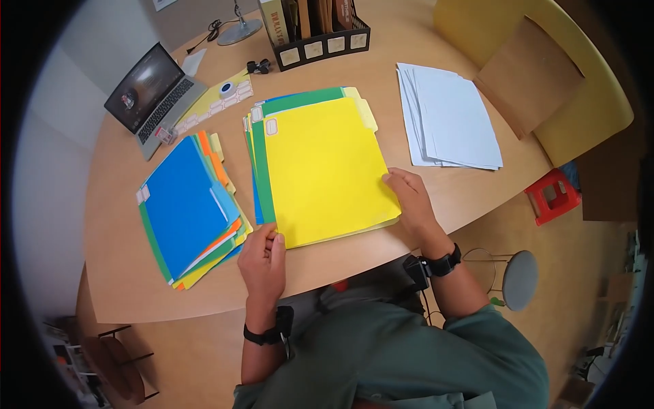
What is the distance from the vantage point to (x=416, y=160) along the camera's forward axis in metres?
0.413

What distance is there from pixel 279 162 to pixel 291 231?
143 mm

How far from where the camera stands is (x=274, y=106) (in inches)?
17.33

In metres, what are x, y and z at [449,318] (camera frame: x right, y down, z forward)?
(0.232, 0.222, 0.326)

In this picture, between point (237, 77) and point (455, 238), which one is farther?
point (455, 238)

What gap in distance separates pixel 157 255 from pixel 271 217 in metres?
0.325

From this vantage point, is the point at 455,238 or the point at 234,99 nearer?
the point at 234,99

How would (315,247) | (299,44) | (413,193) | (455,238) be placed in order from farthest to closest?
(455,238) → (299,44) → (315,247) → (413,193)

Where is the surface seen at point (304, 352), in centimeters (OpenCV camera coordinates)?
(-5.0, 25.1, 29.5)

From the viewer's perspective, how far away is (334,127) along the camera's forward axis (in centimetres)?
41.0

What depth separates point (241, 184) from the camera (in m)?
0.414

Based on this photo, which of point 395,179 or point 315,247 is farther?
point 315,247

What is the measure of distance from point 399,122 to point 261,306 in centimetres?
46.6

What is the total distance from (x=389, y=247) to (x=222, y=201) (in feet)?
1.119

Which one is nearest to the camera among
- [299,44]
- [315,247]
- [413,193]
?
[413,193]

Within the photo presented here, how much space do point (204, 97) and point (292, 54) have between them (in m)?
0.298

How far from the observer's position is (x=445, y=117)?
425 millimetres

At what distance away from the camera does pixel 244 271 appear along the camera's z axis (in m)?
0.315

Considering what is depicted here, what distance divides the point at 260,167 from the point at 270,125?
0.336 ft

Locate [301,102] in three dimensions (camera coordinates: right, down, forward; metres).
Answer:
(-0.073, -0.243, 0.440)

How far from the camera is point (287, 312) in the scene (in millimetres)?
372

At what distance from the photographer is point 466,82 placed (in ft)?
1.517

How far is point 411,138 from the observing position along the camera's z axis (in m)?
0.423
